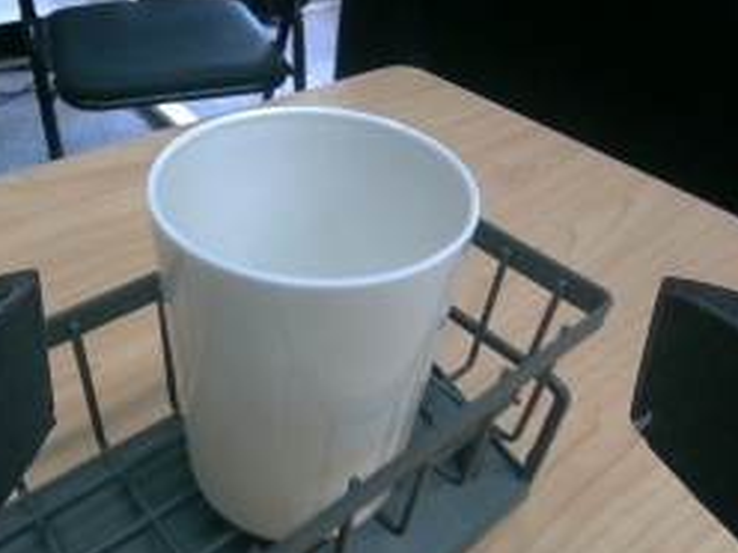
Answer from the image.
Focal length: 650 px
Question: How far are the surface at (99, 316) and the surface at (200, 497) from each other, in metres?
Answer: roughly 0.066 m

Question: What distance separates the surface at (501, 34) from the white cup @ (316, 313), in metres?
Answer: Roughly 1.446 m.

